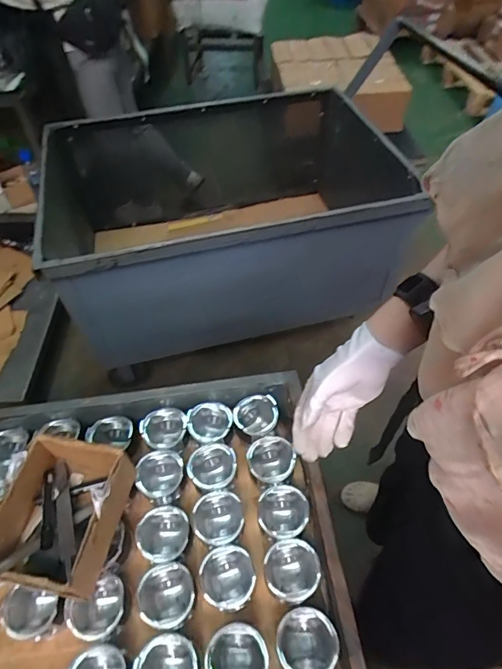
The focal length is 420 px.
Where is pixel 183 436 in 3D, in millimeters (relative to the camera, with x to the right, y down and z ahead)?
(-122, 184, 766)

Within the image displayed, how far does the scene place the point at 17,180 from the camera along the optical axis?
1570 mm

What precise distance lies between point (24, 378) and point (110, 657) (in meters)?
1.14

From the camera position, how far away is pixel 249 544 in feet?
2.28

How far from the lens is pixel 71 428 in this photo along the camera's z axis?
797 mm

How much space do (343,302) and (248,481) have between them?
822 mm

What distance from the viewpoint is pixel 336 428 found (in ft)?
1.75

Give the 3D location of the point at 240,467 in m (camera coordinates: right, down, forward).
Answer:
(-0.020, 0.250, 0.793)

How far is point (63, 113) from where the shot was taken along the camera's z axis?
147.3 centimetres

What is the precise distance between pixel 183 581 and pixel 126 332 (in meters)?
0.80

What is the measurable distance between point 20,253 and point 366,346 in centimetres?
169.1

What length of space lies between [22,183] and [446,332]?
1.69 m

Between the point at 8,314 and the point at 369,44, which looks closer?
the point at 8,314

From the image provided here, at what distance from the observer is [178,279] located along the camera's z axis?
1.17 meters

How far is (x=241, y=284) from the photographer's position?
125.3 cm

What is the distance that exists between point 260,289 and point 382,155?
0.54 meters

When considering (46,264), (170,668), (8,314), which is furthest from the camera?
(8,314)

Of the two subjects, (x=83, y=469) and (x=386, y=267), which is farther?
(x=386, y=267)

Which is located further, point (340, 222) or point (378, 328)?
point (340, 222)

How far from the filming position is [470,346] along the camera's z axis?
11.01 inches

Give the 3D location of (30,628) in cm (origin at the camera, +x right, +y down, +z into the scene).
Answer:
(-31.2, 41.5, 59.8)

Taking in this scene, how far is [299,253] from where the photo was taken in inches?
47.59

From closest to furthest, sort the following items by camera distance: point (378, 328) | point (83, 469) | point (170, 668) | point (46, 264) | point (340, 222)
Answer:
point (378, 328), point (170, 668), point (83, 469), point (46, 264), point (340, 222)
